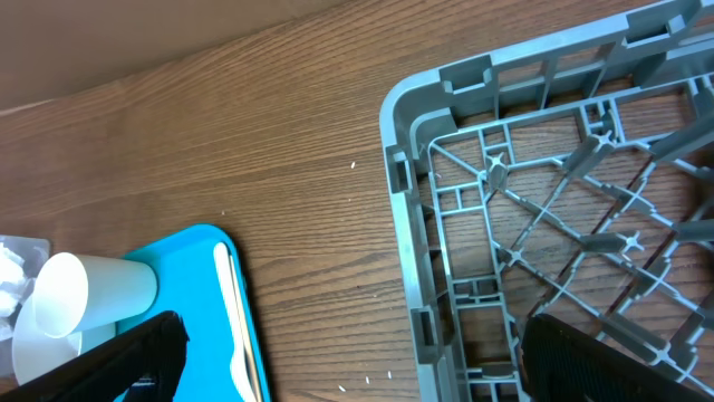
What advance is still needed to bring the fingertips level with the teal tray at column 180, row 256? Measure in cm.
The forward offset of the teal tray from the gripper's fingertips along the gripper's pointing direction is 26.0 centimetres.
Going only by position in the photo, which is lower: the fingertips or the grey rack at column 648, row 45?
The fingertips are lower in the photo.
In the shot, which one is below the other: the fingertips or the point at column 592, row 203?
The fingertips appear below the point at column 592, row 203 in the shot.
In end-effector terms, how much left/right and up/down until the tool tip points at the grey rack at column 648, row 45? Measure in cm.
Centering the claw on the grey rack means moving it 15.7 centimetres to the right and 6.6 centimetres up.
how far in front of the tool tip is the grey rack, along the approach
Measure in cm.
Ignoring sideways offset, the grey rack is ahead of the fingertips along the approach axis by 13.8 centimetres.
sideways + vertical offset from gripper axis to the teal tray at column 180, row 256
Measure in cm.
To center the teal tray at column 180, row 256 on the tool axis, the gripper moves 19.2 centimetres to the left and 15.0 centimetres down.
